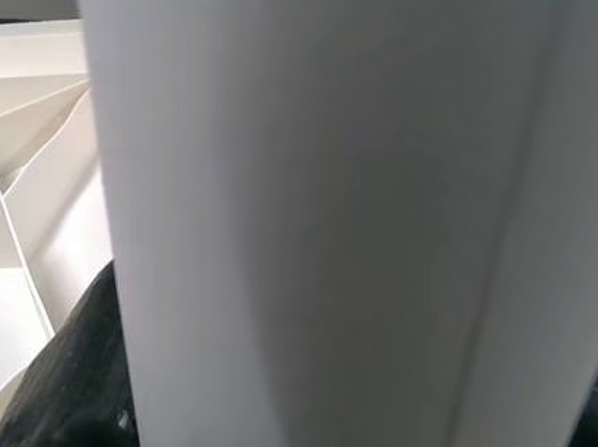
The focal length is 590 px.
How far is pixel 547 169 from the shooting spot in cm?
5.0

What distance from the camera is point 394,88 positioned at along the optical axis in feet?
0.149

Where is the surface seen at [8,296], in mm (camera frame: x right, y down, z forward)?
(-110, 28, 217)

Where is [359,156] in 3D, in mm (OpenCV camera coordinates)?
(5, -5, 48)

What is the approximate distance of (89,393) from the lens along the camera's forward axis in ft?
0.197

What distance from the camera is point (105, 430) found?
0.058 meters

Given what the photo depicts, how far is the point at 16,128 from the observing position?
1.108 feet

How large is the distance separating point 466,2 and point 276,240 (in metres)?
0.025

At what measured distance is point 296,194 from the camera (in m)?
0.050

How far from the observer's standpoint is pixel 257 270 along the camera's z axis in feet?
0.179

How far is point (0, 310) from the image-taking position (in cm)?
21.0

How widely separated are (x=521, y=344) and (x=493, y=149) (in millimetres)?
23

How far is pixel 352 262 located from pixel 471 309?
0.50 inches

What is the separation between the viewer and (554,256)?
0.055m

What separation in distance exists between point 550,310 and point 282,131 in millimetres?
32

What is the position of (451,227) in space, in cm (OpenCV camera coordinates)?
(1.3, 0.0, 5.2)
